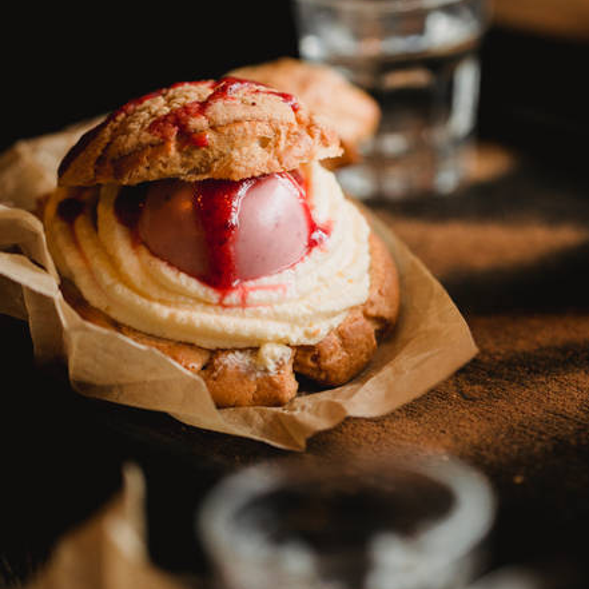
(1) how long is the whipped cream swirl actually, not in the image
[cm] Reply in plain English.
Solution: It's 7.3 cm long.
